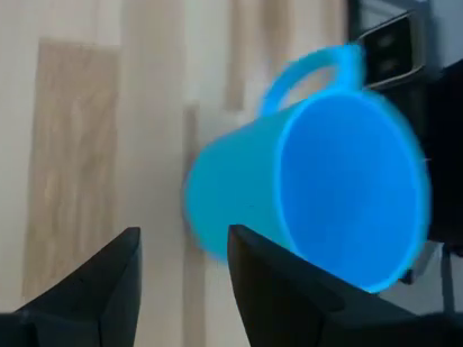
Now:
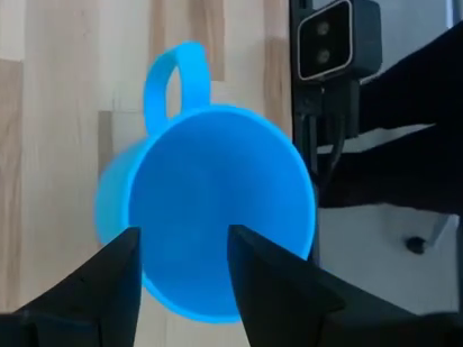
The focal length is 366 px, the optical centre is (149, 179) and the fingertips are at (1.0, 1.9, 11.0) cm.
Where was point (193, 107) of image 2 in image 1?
[332, 88]
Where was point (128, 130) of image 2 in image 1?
[210, 124]
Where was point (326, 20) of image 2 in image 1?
[389, 33]
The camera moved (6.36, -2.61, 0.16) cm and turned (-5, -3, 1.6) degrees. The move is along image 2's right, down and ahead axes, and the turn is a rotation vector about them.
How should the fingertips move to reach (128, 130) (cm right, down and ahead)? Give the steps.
Same point in image 1: (210, 124)
Lens distortion: small
With the camera's turn undone = (210, 124) rotated by (5, 3, -1.6) degrees = (229, 88)
Disparity in x = 229 − 128 = 101 px
Pixels from centre = 229 − 149 = 80 px
Depth = (focal length × move right − pixels from centre × move ahead) / disparity = (366 × 6.36 − 80 × 0.16) / 101 = (2327.76 − 12.8) / 101 = 2314.96 / 101 = 22.9 cm
Right of the camera = (x − centre x) × depth / focal length = (128 − 149) × 22.9 / 366 = -1.3 cm
Down from the camera = (y − centre y) × depth / focal length = (130 − 179) × 22.9 / 366 = -3.1 cm
Offset = (right, down, depth) − fingertips = (-1.3, -3.1, 22.9) − (1.0, 1.9, 11.0) = (-2.3, -5.0, 11.9) cm
Between the fingers? no
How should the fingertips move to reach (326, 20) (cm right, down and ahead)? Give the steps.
Same point in image 1: (389, 33)
Lens distortion: small
With the camera's turn undone = (389, 33) rotated by (5, 3, -1.6) degrees = (423, -20)
Disparity in x = 423 − 326 = 97 px
Pixels from centre = 423 − 149 = 274 px
Depth = (focal length × move right − pixels from centre × move ahead) / disparity = (366 × 6.36 − 274 × 0.16) / 97 = (2327.76 − 43.84) / 97 = 2283.92 / 97 = 23.5 cm
Right of the camera ≈ 11.5 cm
Down from the camera ≈ -10.4 cm
Offset = (right, down, depth) − fingertips = (11.5, -10.4, 23.5) − (1.0, 1.9, 11.0) = (10.5, -12.3, 12.5) cm
Between the fingers? no
